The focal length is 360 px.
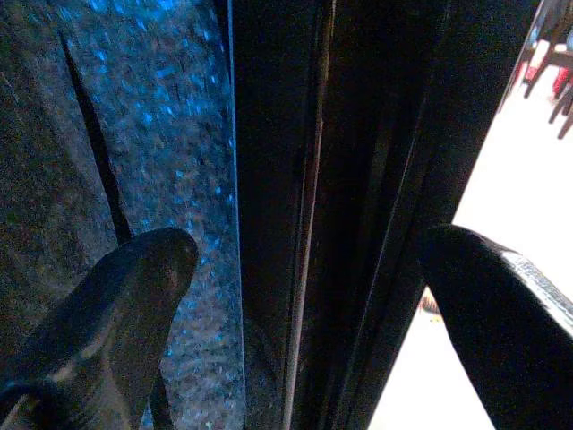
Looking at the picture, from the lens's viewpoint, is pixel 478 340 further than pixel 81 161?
No

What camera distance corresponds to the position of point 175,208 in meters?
0.122

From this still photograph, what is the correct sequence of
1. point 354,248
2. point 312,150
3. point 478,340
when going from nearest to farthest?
point 478,340 < point 312,150 < point 354,248

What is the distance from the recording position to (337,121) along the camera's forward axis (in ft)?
0.331

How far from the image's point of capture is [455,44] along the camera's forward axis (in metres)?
0.093

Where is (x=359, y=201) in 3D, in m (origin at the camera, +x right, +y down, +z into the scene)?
(0.025, -0.003, 0.122)

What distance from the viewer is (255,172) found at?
110 millimetres

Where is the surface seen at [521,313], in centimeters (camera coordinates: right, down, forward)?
(4.2, 1.8, 6.4)

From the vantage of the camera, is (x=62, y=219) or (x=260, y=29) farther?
(x=62, y=219)

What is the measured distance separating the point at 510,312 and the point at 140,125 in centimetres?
10.3

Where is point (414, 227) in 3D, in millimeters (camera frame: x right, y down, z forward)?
(46, 6, 127)

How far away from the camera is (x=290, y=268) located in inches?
4.83

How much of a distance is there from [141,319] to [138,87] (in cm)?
6.5

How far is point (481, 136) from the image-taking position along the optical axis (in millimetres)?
105

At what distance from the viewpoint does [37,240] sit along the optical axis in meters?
0.129

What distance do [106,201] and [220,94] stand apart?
0.053m

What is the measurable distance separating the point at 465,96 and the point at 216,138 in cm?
7.2

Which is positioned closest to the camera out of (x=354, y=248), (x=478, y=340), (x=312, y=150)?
(x=478, y=340)

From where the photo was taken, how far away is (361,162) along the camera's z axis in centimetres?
10.9

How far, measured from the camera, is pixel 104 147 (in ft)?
0.364

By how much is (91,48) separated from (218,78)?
33 millimetres
